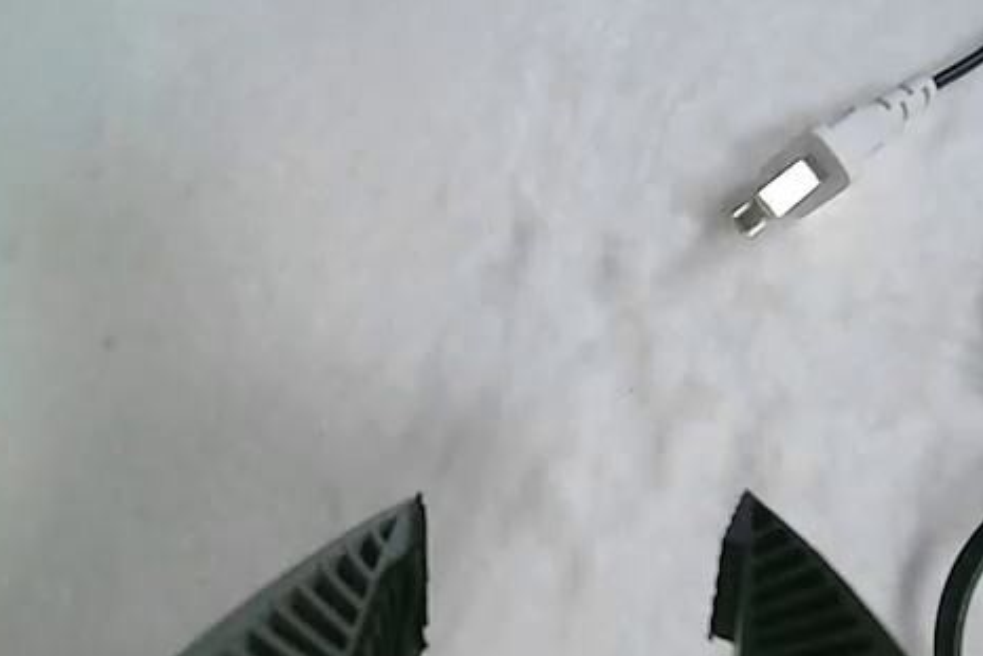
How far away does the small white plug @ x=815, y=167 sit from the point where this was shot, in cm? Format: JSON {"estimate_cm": 17.0}
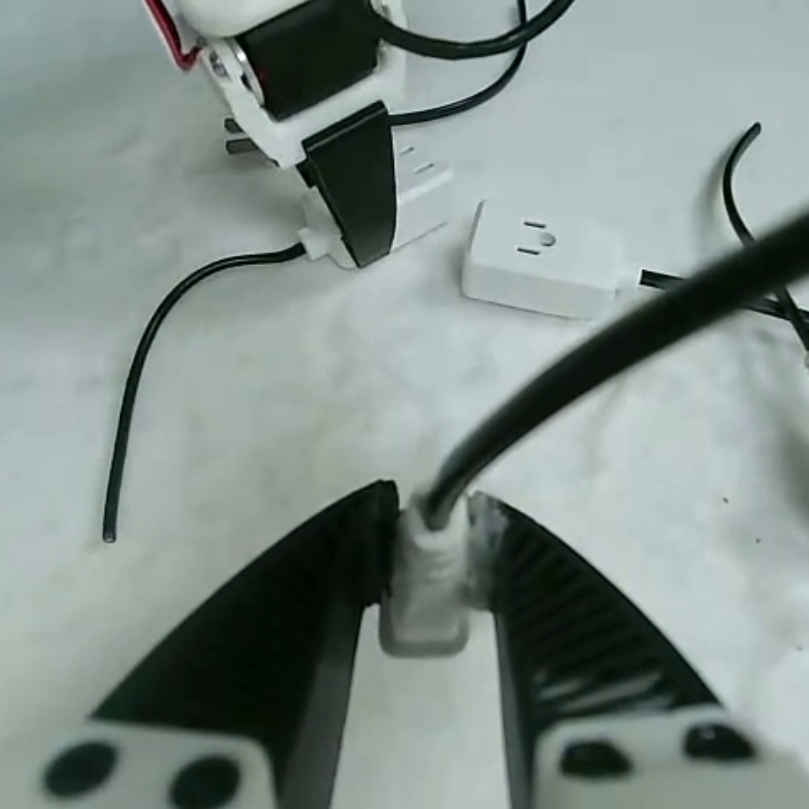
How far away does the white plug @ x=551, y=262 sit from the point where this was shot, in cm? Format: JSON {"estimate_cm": 24.7}
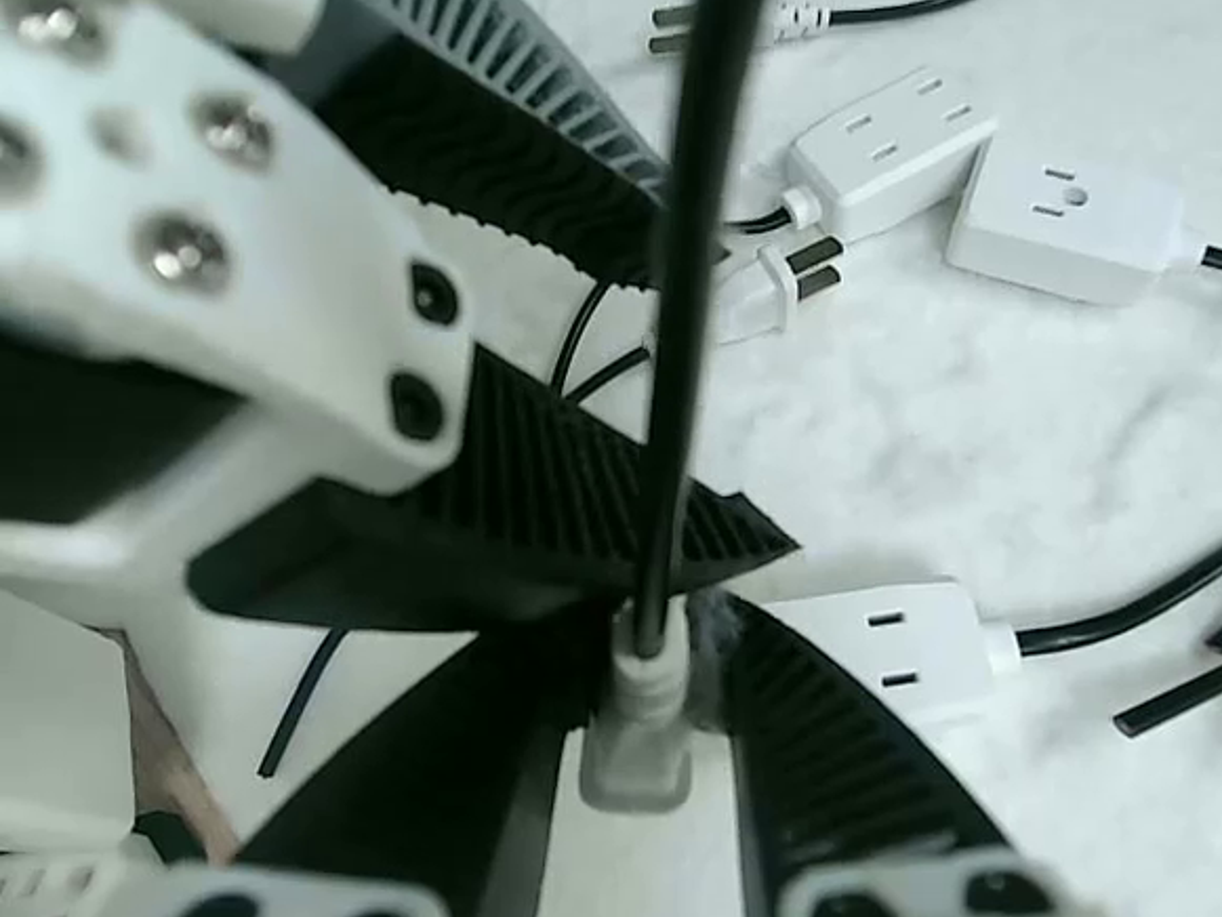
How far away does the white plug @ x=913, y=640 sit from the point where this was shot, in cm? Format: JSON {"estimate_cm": 20.2}
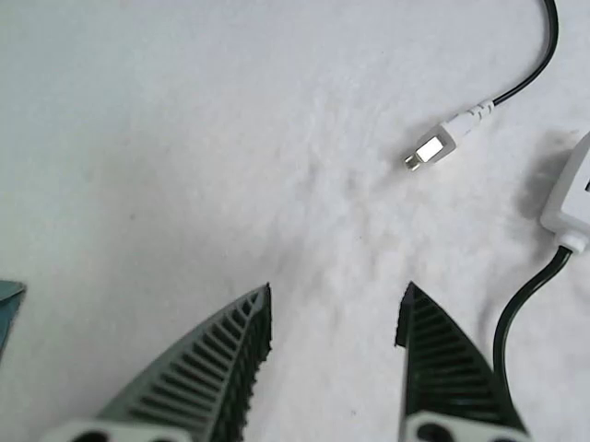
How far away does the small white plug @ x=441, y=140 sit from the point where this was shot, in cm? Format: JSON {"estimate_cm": 16.9}
